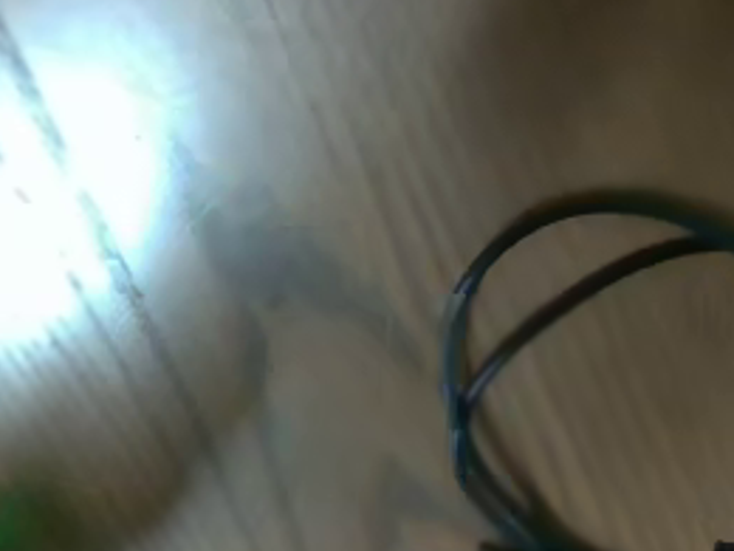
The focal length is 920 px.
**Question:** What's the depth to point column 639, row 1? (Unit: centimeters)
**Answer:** 24.9 cm

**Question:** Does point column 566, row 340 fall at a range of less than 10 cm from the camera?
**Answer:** no

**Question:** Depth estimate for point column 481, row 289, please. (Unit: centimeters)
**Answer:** 27.7 cm

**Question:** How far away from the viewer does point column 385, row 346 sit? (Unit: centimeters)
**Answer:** 28.4 cm

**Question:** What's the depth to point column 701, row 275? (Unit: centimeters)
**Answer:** 27.5 cm

